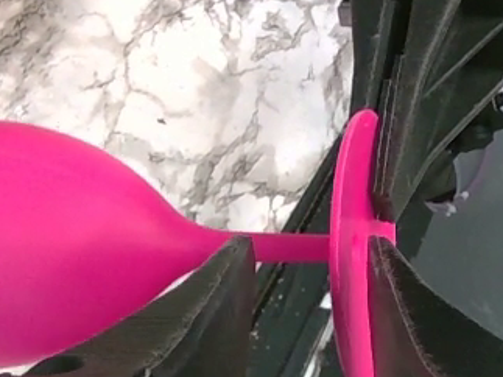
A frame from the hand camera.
Sideways adjustment for the marble at pixel (x=196, y=61), in inches? Answer in JSON. Count right as positive. -> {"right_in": -5}
What advance is still needed to bring the fingertips level with the marble at pixel (x=196, y=61), in inches? Answer in JSON. -> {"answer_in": 13}
